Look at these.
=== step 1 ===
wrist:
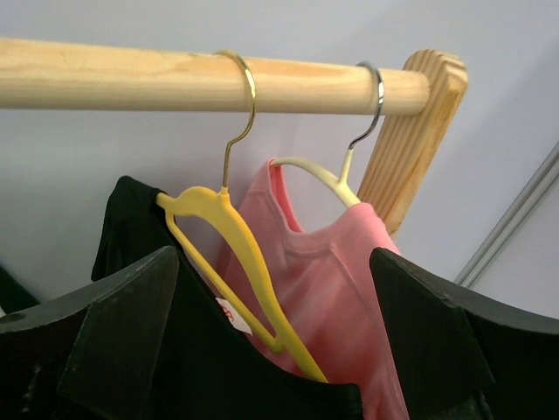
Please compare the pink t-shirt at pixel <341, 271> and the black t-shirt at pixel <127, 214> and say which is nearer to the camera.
pink t-shirt
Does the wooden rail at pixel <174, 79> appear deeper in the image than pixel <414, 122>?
no
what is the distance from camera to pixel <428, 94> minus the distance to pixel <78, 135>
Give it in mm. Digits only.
-132
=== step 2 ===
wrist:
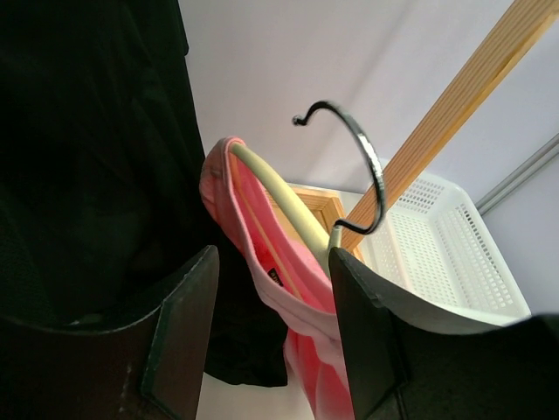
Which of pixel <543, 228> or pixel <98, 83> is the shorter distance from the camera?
pixel <98, 83>
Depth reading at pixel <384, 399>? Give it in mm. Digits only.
79
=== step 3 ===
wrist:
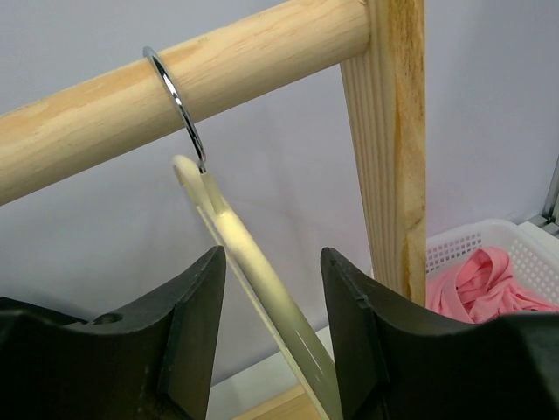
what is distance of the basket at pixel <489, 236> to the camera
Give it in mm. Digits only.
603
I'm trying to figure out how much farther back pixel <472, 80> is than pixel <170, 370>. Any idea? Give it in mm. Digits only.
401
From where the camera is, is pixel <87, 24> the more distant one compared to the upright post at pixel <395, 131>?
yes
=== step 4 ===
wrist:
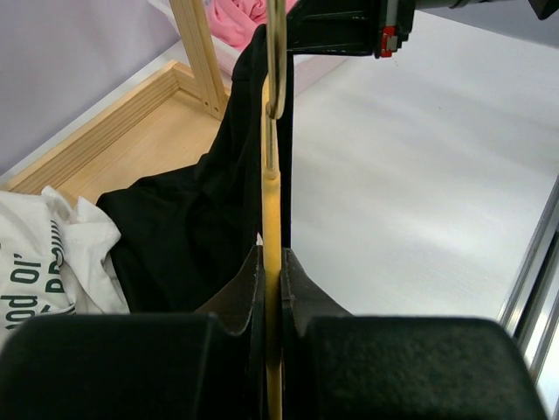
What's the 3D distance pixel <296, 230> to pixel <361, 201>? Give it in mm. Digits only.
98
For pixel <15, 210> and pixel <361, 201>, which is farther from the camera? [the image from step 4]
pixel <361, 201>
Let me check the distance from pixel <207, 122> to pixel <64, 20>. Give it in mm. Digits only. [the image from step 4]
259
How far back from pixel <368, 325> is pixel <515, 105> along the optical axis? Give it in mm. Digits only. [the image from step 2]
591
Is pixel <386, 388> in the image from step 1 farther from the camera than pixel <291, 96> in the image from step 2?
no
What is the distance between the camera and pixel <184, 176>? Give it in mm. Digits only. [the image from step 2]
397
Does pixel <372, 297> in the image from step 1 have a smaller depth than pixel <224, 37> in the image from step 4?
yes
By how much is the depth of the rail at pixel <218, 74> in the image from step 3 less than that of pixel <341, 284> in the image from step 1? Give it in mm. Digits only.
102
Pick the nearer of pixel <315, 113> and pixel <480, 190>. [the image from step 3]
pixel <315, 113>
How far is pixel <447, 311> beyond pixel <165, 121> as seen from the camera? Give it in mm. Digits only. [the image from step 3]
410
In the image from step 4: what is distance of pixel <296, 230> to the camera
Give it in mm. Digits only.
450
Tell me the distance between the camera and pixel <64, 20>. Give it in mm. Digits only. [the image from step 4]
513
